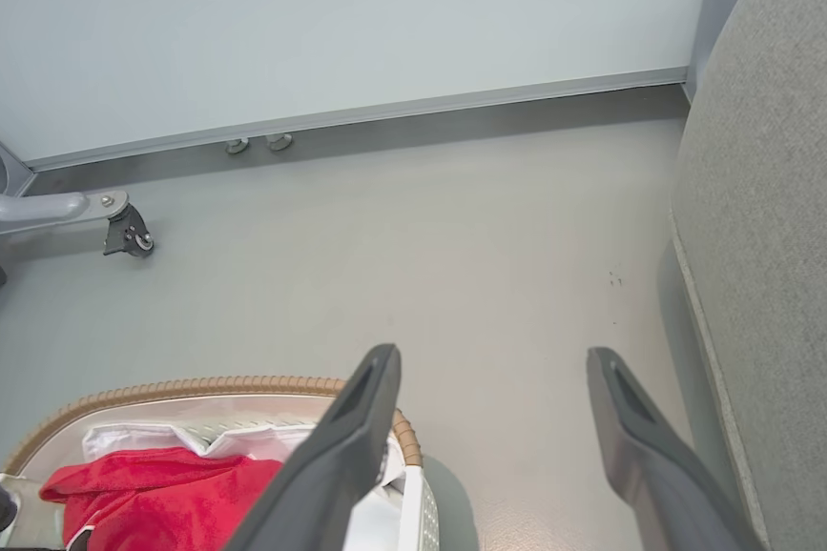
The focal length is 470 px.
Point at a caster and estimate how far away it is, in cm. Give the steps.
Pixel: (122, 233)
Edges: (128, 254), (131, 205)
Size in the image = √((131 - 128)² + (254 - 205)²) = 49 px
Physical size ≈ 6.4 cm
Depth = focal length · physical size / size in the image = 470 · 6.4 / 49 = 61.4 cm
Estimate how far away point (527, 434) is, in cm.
41.5
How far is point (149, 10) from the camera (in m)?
0.490
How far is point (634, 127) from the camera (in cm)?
60.9
